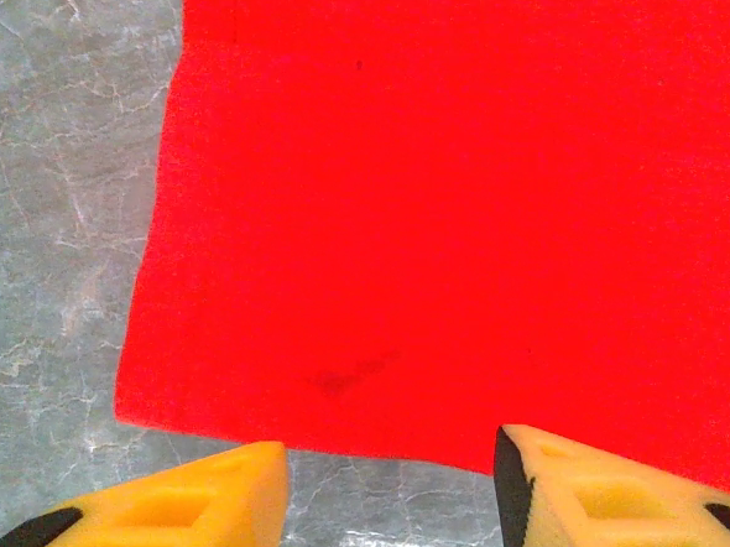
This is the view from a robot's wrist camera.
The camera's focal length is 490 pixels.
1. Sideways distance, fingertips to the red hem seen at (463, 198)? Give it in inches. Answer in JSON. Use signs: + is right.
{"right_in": 0.9}
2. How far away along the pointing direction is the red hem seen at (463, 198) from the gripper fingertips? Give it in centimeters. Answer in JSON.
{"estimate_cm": 7.6}
